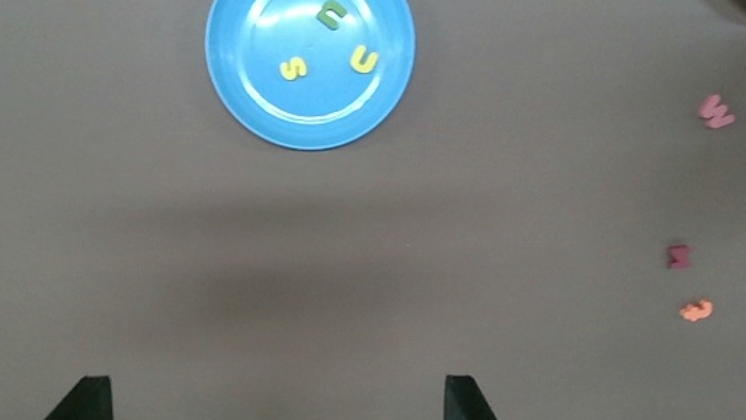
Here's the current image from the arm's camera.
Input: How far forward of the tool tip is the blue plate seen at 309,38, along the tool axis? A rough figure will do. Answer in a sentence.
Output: The blue plate seen at 309,38 lies ahead of the gripper tips, along the gripper axis, by 16 inches.
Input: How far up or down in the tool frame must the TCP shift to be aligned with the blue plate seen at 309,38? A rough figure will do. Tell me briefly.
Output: Move 6 inches up.
